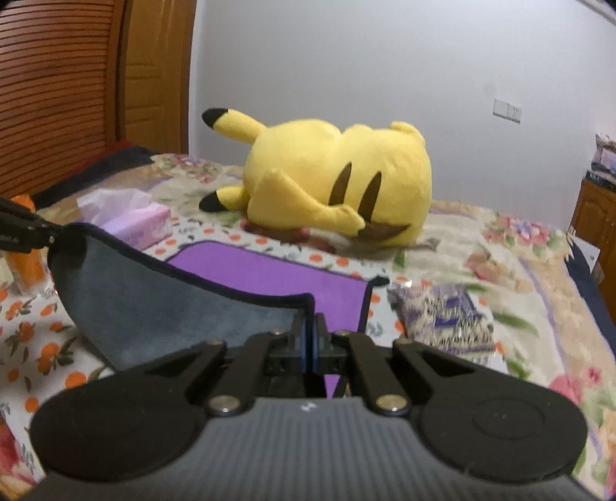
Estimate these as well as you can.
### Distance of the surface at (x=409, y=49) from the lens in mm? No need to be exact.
approximately 1150 mm

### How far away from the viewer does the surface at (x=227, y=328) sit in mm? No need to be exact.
approximately 167 mm

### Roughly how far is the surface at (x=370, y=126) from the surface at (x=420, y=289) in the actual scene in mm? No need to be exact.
approximately 1320 mm

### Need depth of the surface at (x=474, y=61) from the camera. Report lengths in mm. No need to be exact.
approximately 1048 mm

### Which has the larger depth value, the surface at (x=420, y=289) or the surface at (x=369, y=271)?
the surface at (x=369, y=271)

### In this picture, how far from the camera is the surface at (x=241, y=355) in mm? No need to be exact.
approximately 79 mm

